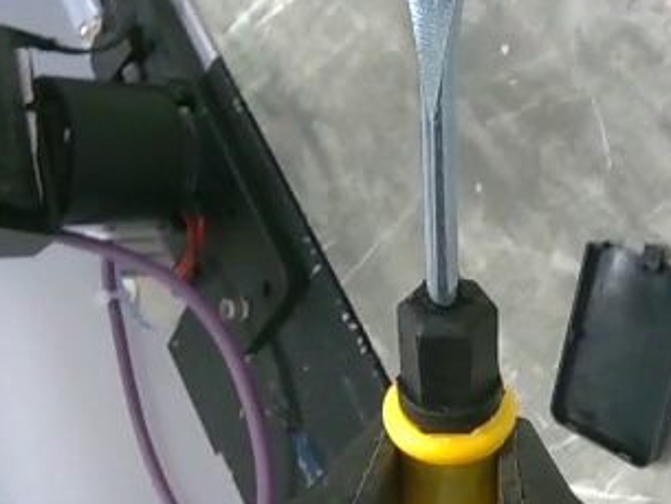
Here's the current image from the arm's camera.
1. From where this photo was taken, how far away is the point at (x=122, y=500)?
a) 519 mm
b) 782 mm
a
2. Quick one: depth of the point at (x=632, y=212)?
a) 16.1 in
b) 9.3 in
b
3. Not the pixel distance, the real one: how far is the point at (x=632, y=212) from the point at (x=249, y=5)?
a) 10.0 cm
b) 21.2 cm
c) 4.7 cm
b
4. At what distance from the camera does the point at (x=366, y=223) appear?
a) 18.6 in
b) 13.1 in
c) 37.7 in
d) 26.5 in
b
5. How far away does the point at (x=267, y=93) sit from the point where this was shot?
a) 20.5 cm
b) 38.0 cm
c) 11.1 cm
b
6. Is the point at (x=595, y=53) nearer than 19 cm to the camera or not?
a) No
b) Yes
a
